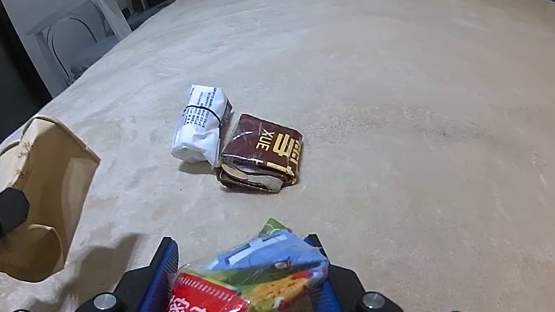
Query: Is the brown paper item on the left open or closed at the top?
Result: It is open at the top.
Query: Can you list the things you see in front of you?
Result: White rolled wrapper, dark brown packet, colourful packet, brown paper item, beige surface
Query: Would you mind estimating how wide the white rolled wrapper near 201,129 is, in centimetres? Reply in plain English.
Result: In reality, the white rolled wrapper near 201,129 is 3.7 cm wide.
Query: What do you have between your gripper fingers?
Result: I have a shiny, multicoloured plastic packet between my fingers.
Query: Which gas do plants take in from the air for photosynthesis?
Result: Carbon dioxide
